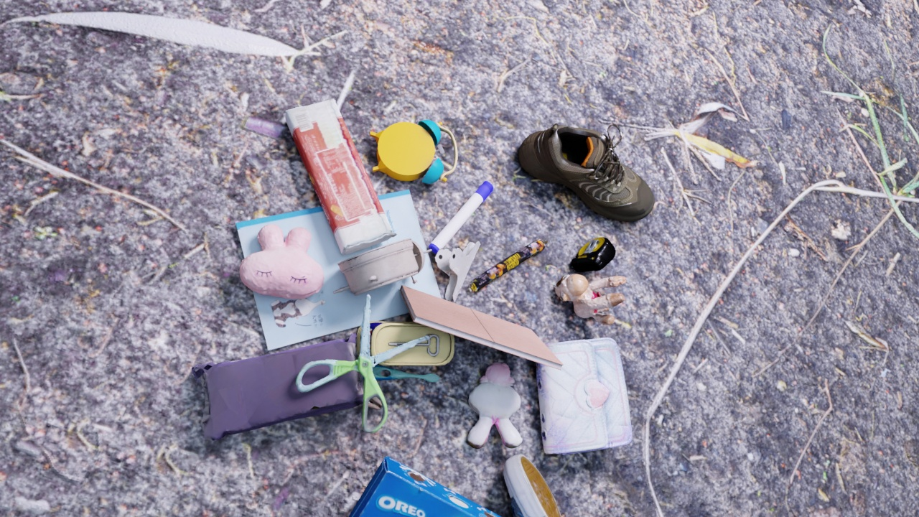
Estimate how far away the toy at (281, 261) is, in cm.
87.0
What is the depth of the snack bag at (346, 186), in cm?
93.0
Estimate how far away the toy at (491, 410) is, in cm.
92.8
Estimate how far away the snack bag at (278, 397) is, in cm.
83.0
